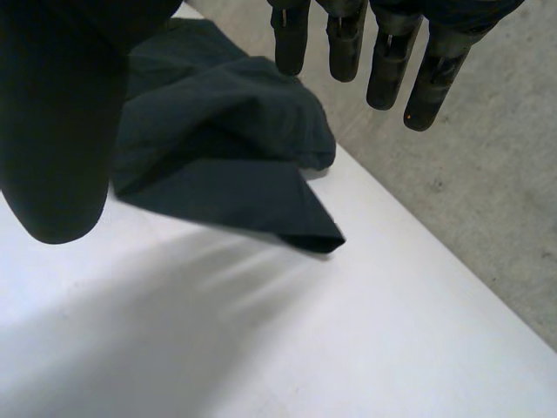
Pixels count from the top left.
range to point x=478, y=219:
61.3 centimeters
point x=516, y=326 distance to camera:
56.5 centimeters
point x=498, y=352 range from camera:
48.4 centimeters
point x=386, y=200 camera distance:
65.0 centimeters
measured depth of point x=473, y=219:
61.7 centimeters
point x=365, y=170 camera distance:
70.2 centimeters
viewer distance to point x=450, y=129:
61.6 centimeters
